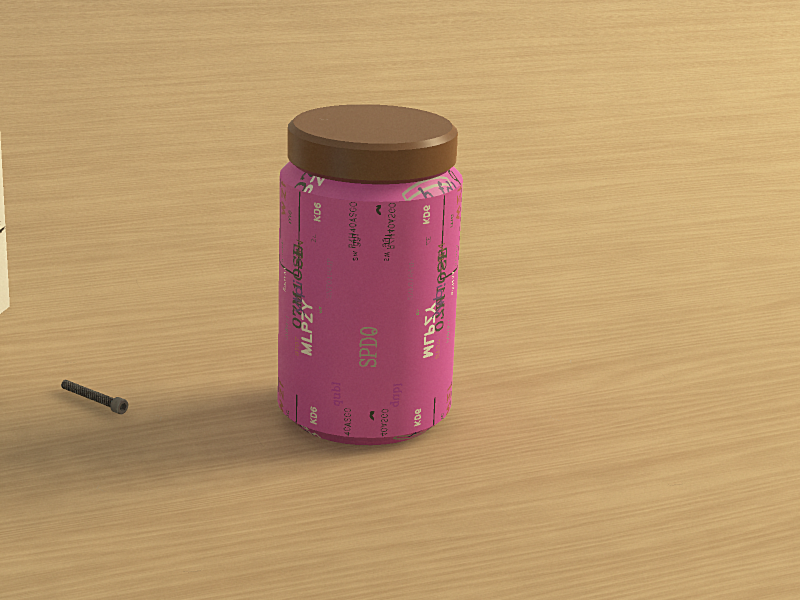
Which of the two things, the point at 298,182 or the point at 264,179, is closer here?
the point at 298,182

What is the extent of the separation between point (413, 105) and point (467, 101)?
0.142 feet

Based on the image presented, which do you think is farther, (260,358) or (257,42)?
(257,42)

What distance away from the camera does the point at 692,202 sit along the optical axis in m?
0.917

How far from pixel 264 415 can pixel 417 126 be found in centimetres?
13.1

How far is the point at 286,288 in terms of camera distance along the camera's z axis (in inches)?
23.12

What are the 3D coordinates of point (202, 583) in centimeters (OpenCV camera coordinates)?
(-6.3, 9.0, 49.8)

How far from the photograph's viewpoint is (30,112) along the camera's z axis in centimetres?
106.1

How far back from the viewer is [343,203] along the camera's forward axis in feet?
1.831

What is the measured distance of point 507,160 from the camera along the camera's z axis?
3.245ft

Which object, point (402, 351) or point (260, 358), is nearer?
point (402, 351)

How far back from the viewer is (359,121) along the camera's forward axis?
1.913 ft

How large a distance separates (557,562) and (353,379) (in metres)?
0.109

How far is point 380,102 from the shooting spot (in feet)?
3.690

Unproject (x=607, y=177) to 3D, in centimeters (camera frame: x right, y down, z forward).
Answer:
(12.7, -7.5, 96.0)

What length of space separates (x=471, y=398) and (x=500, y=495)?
0.278 feet

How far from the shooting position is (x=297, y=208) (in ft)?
1.871

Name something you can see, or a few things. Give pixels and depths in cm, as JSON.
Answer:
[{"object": "jar", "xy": [368, 272], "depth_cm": 56.6}]
